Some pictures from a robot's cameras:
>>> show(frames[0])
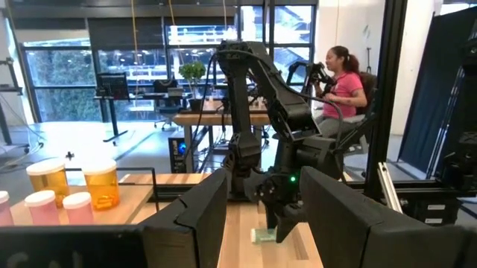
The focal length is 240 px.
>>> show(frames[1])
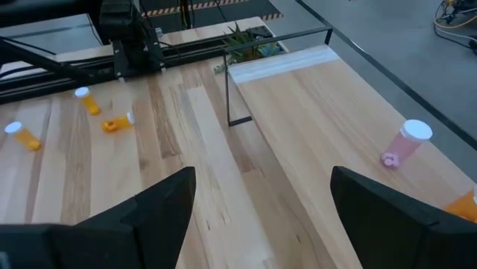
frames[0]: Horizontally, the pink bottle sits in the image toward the left.
